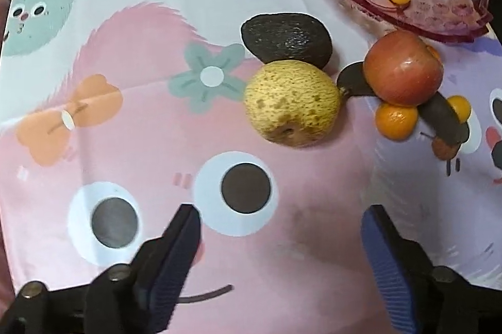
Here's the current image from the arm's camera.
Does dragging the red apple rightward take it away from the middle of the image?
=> yes
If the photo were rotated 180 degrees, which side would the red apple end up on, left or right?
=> left
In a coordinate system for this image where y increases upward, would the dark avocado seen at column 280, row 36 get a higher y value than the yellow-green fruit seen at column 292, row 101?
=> yes
